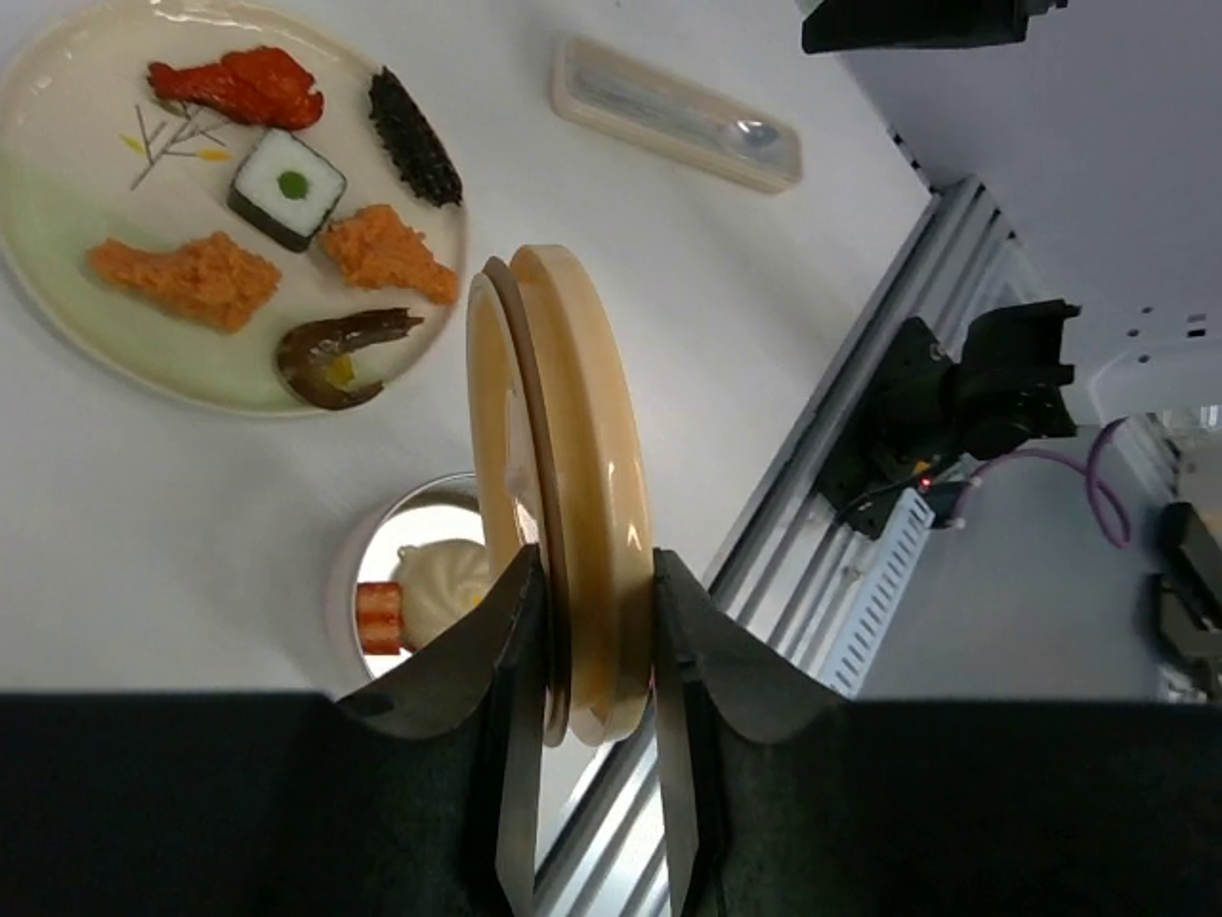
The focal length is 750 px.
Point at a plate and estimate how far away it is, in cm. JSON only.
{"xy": [554, 425], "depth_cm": 12.3}
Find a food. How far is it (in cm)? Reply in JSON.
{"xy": [210, 281], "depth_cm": 30.5}
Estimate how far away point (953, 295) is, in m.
0.676
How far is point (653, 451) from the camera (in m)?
0.470
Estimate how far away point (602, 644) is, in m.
0.123
